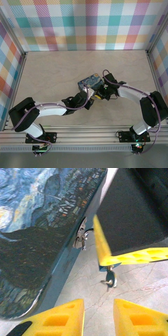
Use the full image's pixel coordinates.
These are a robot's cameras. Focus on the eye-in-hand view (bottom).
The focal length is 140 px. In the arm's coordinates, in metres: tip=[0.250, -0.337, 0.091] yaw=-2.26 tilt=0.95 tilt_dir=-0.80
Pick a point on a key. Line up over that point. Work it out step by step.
Key: pixel (110, 279)
Spot straight below the gripper: (89, 314)
Gap right in the picture ≈ 0.012 m
Gap up in the picture ≈ 0.023 m
Picture right, in the arm's axes = (cos(yaw), sin(yaw)) = (cos(-2.26), sin(-2.26)) = (-0.636, -0.772)
Picture up, in the arm's axes = (-sin(yaw), cos(yaw)) = (0.772, -0.636)
Move = gap right × picture right + gap up × picture up = 0.012 × (-0.636, -0.772) + 0.023 × (0.772, -0.636) = (0.010, -0.024) m
New position = tip + move = (0.250, -0.337) + (0.010, -0.024) = (0.260, -0.361) m
Distance to move = √(0.010² + (-0.024)²) = 0.026 m
Already lined up (within 0.02 m)? 0.026 ≥ 0.02, so no
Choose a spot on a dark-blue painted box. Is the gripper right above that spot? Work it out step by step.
Dark-blue painted box: pixel (28, 239)
Spot straight below the gripper: (89, 314)
Gap right in the picture ≈ -0.052 m
Gap up in the picture ≈ 0.046 m
Picture right, in the arm's axes = (cos(yaw), sin(yaw)) = (cos(-2.26), sin(-2.26)) = (-0.636, -0.772)
Picture up, in the arm's axes = (-sin(yaw), cos(yaw)) = (0.772, -0.636)
Move = gap right × picture right + gap up × picture up = -0.052 × (-0.636, -0.772) + 0.046 × (0.772, -0.636) = (0.069, 0.011) m
New position = tip + move = (0.250, -0.337) + (0.069, 0.011) = (0.319, -0.326) m
Distance to move = √(0.069² + 0.011²) = 0.070 m
Lined up (within 0.02 m)? 0.070 ≥ 0.02, so no
